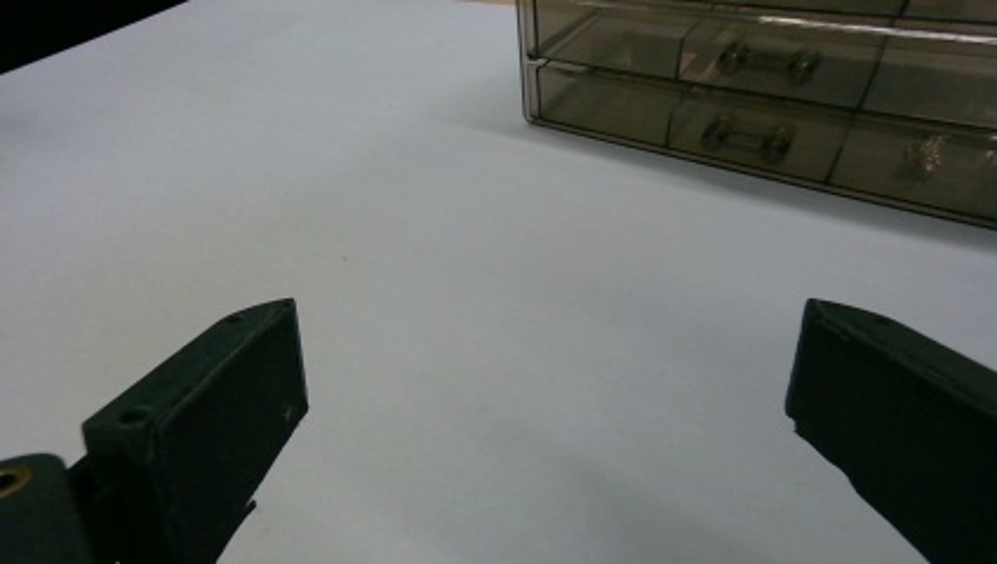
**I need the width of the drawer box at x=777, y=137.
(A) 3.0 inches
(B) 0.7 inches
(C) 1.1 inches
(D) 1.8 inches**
(C)

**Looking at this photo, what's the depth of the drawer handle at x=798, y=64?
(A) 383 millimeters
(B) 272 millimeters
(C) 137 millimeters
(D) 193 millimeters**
(D)

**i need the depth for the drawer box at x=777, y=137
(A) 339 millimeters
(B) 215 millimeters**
(B)

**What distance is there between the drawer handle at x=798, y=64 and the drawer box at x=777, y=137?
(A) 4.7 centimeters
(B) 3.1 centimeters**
(B)

